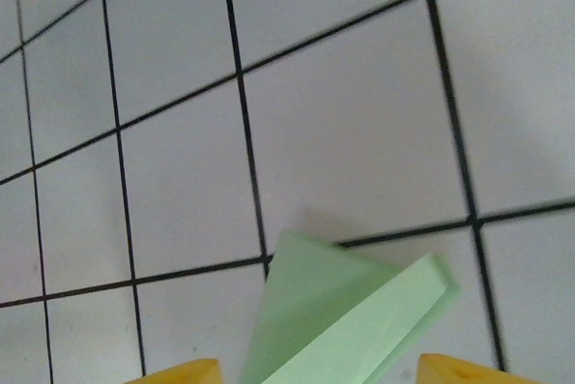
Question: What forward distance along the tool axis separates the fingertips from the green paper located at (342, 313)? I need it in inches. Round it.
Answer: about 3in

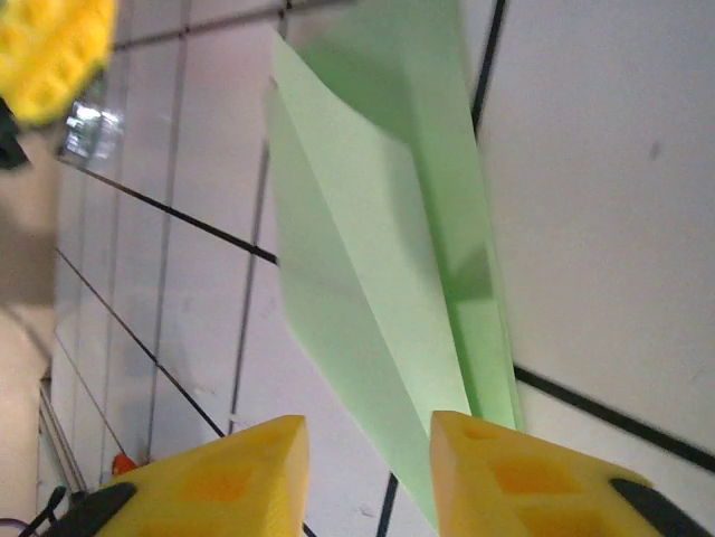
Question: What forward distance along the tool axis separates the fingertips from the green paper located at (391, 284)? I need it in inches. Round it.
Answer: about 2in

